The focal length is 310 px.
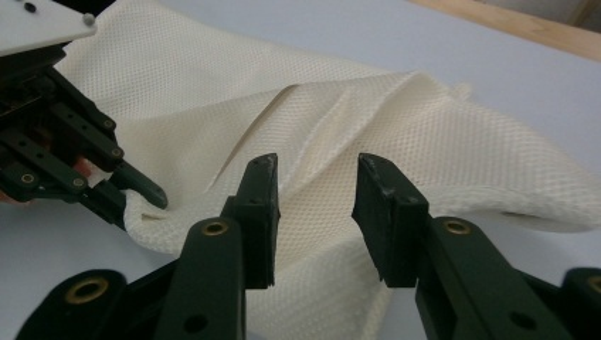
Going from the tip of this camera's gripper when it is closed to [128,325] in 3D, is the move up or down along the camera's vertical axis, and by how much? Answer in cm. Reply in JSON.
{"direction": "down", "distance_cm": 2.3}

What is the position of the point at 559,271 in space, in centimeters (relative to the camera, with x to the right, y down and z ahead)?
(15.6, 6.1, 18.4)

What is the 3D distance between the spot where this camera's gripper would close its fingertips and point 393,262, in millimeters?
41

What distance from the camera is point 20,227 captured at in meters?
0.27

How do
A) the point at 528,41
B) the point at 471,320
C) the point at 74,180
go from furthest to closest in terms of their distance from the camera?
1. the point at 528,41
2. the point at 74,180
3. the point at 471,320

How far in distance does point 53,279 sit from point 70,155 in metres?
0.10

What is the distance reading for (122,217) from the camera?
0.634ft

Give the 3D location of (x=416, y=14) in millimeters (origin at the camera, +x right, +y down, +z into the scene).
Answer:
(132, -177, 349)

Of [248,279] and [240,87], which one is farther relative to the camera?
[240,87]

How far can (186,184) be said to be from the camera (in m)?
0.25

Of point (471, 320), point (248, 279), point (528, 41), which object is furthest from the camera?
point (528, 41)

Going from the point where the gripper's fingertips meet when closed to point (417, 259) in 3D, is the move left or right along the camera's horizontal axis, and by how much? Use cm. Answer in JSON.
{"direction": "right", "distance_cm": 2.1}

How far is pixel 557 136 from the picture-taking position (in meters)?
0.23

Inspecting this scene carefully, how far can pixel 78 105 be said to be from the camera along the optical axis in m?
0.20

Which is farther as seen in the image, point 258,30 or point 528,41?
point 258,30

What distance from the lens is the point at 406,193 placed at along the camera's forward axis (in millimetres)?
78

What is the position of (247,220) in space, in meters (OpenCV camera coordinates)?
(-0.013, 0.012, 0.076)

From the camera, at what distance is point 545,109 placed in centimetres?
25.0

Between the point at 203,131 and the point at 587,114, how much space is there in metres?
0.31

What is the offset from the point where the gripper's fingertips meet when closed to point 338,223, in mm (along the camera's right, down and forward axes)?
(16, 28, 88)

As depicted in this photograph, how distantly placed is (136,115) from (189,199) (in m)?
0.12

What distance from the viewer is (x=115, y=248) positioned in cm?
24.2

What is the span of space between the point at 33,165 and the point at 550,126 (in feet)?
1.16

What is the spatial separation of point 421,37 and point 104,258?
361 mm

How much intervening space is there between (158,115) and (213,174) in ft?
0.32

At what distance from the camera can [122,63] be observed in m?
0.33

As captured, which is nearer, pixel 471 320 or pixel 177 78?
pixel 471 320
